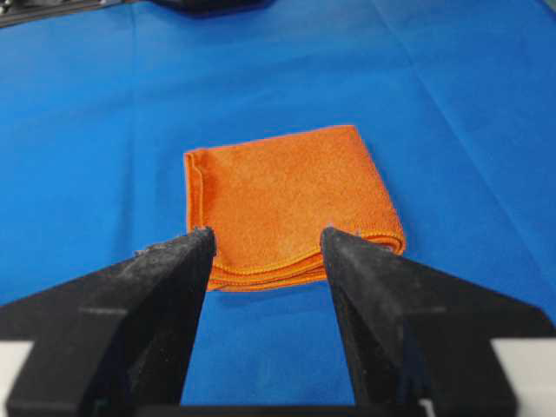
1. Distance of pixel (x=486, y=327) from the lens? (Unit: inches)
3.2 in.
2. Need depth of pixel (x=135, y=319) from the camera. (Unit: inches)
3.7 in.
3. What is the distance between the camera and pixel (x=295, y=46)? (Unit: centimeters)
66.3 cm.
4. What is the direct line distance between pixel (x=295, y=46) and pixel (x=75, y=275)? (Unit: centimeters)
38.6 cm.
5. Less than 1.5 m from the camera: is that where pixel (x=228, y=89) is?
Yes.
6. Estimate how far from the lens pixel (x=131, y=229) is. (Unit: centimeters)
45.1 cm.
